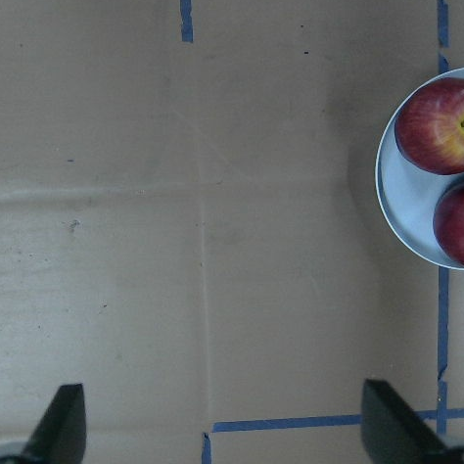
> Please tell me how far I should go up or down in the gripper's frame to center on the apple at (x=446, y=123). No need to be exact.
12 centimetres up.
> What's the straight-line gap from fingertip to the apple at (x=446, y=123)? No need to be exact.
30 centimetres.
